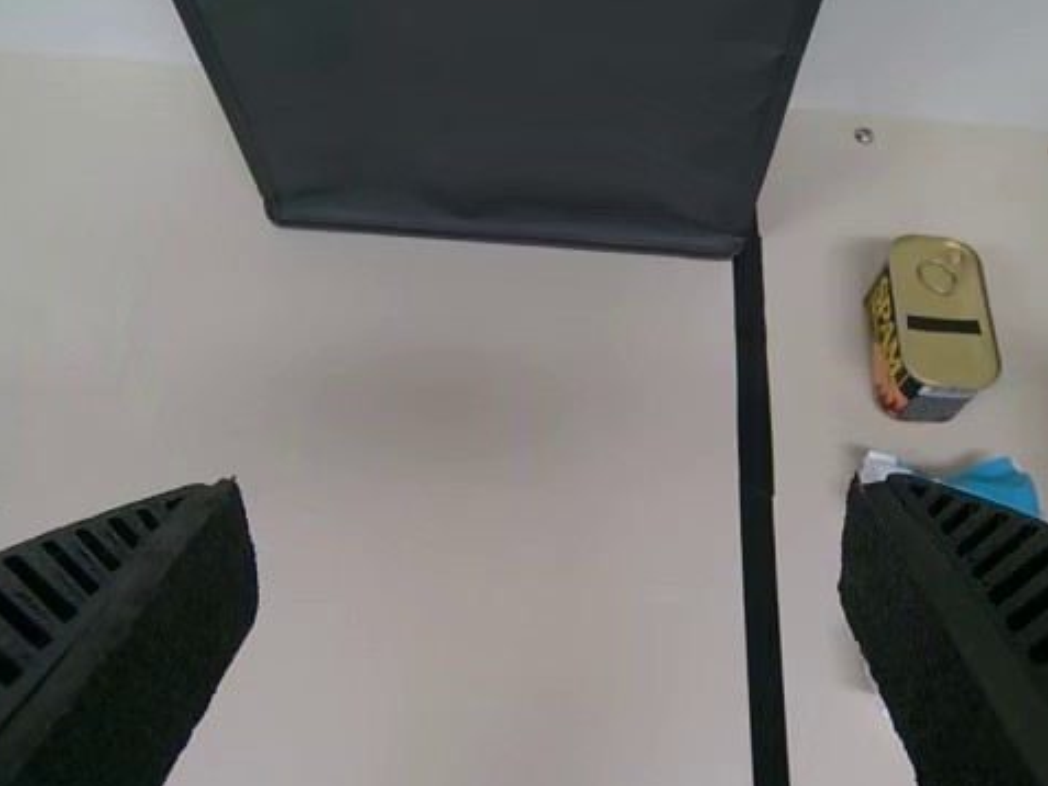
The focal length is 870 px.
Would rotating the camera to the left push the black strip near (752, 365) further from the centre of view?
yes
Of the left or right border of the picture, which does the black strip sit away from?
left
